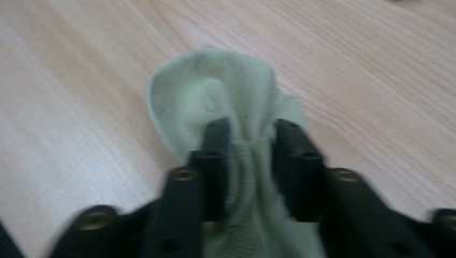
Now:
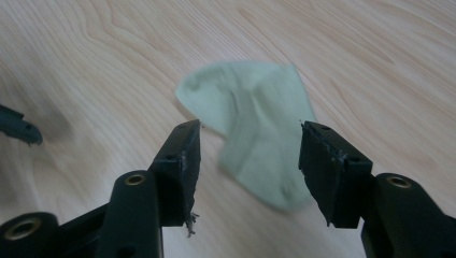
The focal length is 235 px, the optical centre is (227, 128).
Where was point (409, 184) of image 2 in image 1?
on the gripper
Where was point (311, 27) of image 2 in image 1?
out of view
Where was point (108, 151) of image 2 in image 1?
out of view
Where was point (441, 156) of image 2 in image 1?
out of view
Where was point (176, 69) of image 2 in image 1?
out of view
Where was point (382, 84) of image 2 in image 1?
out of view
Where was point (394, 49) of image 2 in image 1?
out of view
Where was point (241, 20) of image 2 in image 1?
out of view
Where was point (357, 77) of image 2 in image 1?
out of view
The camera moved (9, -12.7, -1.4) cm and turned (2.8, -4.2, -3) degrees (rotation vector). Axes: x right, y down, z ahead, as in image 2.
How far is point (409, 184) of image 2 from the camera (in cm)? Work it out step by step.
Same point in image 1: it moves with the camera, so can't triangulate
Depth: about 6.7 cm
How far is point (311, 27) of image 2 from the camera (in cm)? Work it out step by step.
Same point in image 1: out of view, so can't triangulate
Depth: about 22.7 cm
